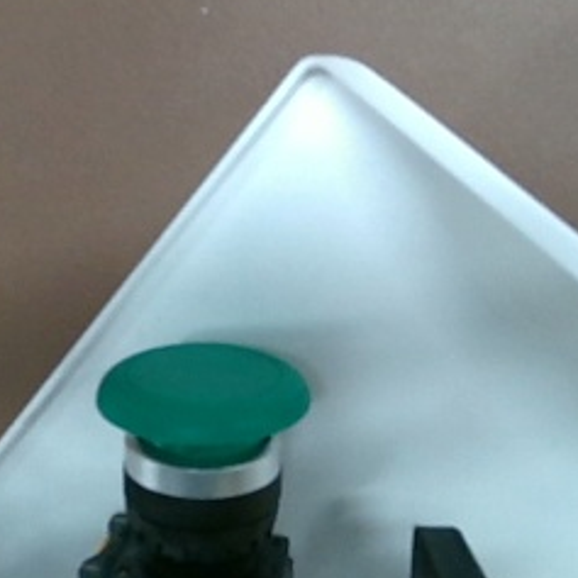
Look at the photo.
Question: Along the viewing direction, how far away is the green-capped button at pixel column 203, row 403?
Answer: 17.4 cm

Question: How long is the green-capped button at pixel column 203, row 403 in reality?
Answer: 3.9 cm

